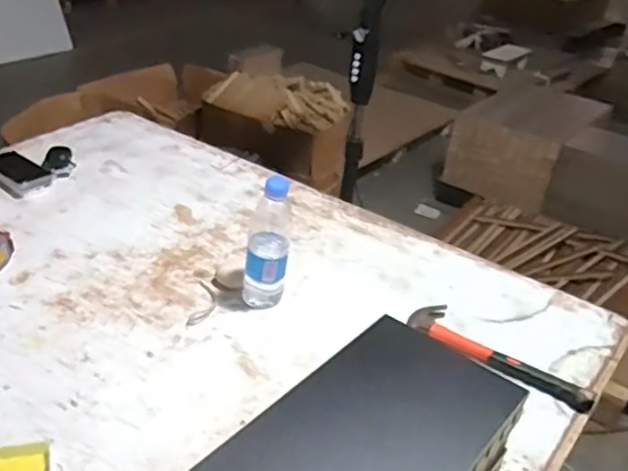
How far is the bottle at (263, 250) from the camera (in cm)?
92.9
